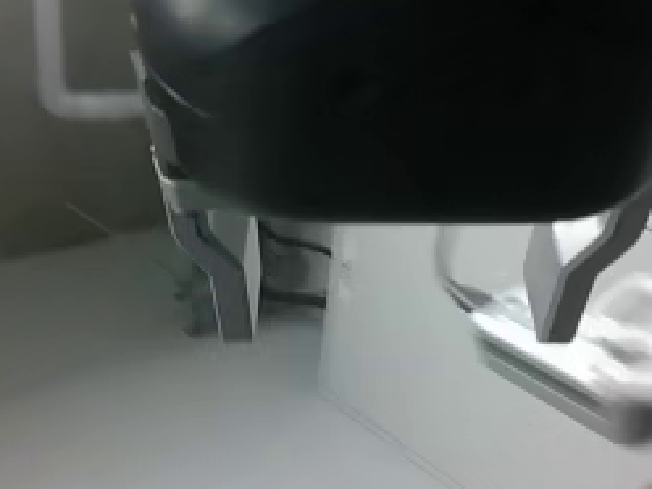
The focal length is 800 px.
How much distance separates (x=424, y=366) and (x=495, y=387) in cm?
17.6

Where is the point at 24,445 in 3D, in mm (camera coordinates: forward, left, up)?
(1666, 627, -420)

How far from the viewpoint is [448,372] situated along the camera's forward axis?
1.58 m

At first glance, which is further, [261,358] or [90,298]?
[90,298]

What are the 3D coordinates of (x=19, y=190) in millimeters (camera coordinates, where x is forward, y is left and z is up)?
(2426, 919, 161)

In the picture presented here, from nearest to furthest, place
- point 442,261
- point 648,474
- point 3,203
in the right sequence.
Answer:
point 648,474 < point 442,261 < point 3,203

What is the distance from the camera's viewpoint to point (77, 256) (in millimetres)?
2514

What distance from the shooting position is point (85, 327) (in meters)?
2.13

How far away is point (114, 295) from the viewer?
230.3 cm

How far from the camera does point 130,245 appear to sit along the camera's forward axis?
103.51 inches

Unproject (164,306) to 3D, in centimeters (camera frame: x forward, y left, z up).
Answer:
(227.3, 46.0, -17.6)

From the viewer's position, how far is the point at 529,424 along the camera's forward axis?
4.765 feet

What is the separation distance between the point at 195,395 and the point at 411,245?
66.7cm

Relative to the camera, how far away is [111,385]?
6.203 ft

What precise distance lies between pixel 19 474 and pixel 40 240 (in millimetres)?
1089

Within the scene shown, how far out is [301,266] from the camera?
2.21 meters

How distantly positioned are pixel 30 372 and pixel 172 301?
487mm

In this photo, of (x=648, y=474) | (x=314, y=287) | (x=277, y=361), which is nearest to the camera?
(x=648, y=474)

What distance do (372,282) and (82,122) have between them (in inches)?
48.93

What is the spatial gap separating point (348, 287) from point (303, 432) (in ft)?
1.13

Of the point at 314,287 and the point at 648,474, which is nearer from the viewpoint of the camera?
the point at 648,474

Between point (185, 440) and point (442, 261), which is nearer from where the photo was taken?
point (442, 261)

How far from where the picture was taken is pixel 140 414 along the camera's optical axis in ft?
5.91
